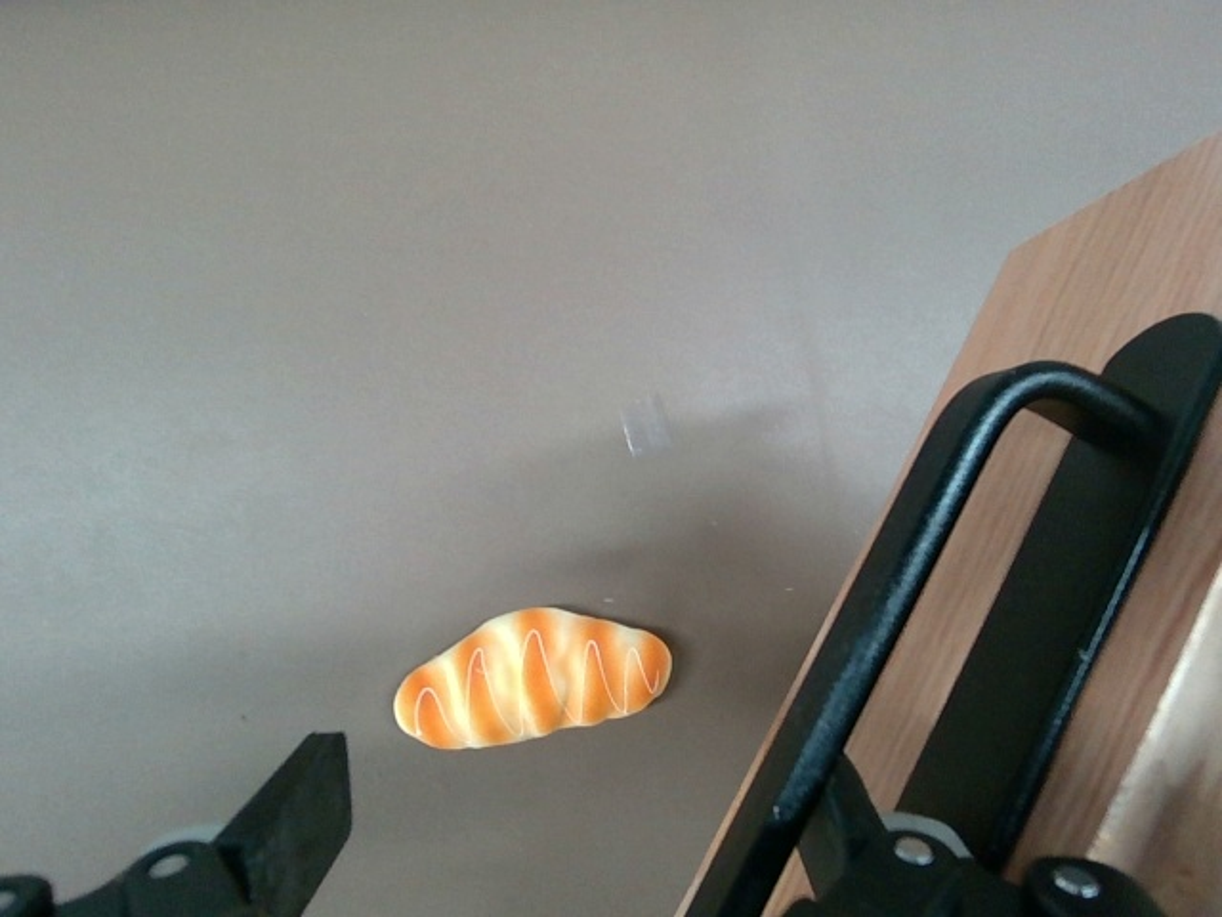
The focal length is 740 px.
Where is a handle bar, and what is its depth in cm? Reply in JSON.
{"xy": [917, 574], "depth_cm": 12.0}
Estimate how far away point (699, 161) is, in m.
0.403
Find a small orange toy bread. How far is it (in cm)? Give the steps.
Pixel: (533, 681)
Opposite edges: (393, 704), (665, 644)
Size in pixels = √((665 - 393)² + (704 - 644)²) = 279 px
Real size ≈ 13.7 cm
Depth = focal length × real size / size in pixels = 740 × 13.7 / 279 = 36.3 cm
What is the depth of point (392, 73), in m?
0.395
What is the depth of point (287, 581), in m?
0.378
